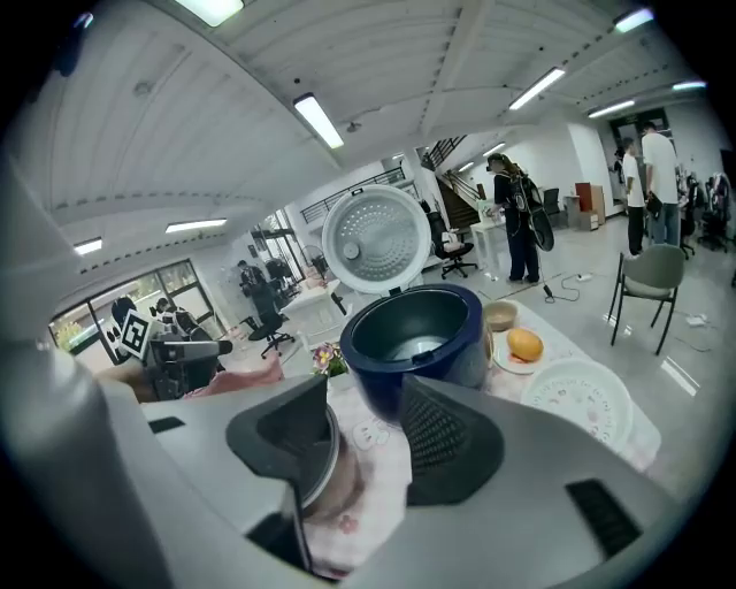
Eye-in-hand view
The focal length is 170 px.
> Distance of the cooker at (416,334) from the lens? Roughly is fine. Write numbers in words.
Forty-two centimetres
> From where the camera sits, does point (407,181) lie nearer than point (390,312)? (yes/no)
No
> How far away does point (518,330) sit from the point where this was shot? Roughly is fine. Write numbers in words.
Thirty-three centimetres
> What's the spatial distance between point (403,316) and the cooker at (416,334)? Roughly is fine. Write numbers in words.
Six centimetres
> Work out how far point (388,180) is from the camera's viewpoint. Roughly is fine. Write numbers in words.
Three hundred forty-nine centimetres
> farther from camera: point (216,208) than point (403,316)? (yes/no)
Yes
